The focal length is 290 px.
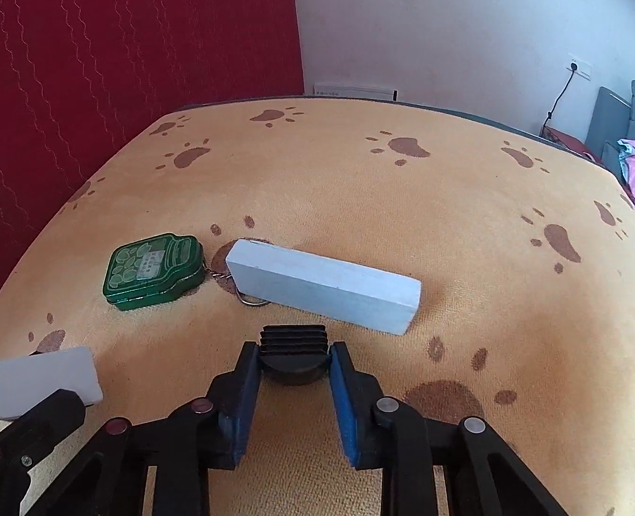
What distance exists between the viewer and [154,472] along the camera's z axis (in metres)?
0.089

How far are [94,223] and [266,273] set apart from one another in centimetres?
20.8

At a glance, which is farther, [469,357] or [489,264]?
[489,264]

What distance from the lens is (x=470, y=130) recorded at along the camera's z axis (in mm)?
300

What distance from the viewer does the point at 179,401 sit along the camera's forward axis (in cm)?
11.6

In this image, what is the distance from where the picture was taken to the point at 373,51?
1090 mm

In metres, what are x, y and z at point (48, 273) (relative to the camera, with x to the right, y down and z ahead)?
(-0.237, 0.009, 0.176)

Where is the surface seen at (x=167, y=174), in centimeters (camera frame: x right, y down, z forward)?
(-14.7, -8.5, 25.4)

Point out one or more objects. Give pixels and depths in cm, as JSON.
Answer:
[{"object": "green tin", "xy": [156, 270], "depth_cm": 14.7}, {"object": "long grey block", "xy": [323, 285], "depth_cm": 12.4}, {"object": "paw-print counter", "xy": [460, 206], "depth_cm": 20.1}]

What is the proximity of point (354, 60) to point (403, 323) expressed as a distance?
1.417 metres

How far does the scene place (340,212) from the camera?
0.650 feet

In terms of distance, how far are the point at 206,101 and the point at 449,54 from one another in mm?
1124

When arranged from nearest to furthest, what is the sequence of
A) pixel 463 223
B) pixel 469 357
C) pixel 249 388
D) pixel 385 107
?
pixel 249 388 → pixel 469 357 → pixel 463 223 → pixel 385 107

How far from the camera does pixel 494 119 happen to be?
3.700 ft

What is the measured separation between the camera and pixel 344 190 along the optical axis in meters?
0.214

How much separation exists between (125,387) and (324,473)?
10.9 cm

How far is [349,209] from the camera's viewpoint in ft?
0.656

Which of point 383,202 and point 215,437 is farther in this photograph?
point 383,202
